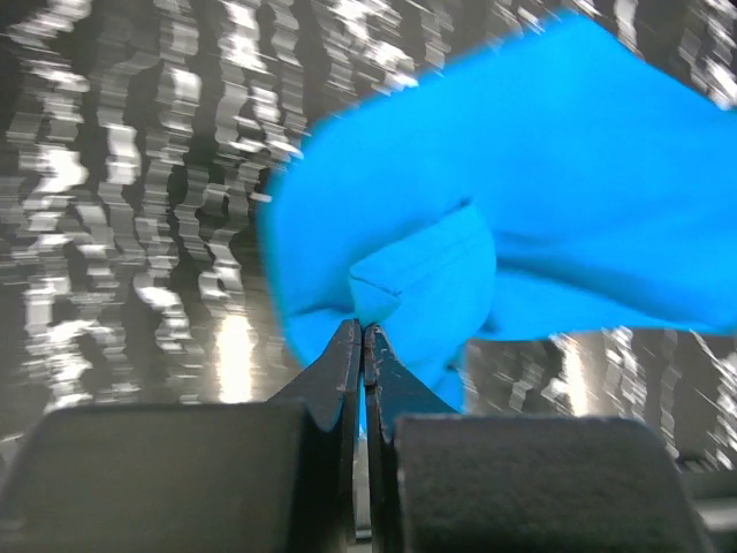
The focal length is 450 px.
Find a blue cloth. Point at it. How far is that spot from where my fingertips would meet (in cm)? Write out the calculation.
Where the fingertips would meet: pixel (364, 339), depth ≈ 14.9 cm
Blue cloth: pixel (544, 190), depth ≈ 38.0 cm
Ahead = object depth − fingertip depth = 38.0 − 14.9 = 23.1 cm
Right of the fingertips ≈ 15.0 cm
Down from the fingertips ≈ -9.6 cm
Total distance = √(ahead² + right² + down²) = √(23.1² + 15.0² + (-9.6)²) = 29.2 cm
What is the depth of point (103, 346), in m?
0.38
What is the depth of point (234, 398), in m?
0.38
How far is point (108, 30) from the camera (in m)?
0.39
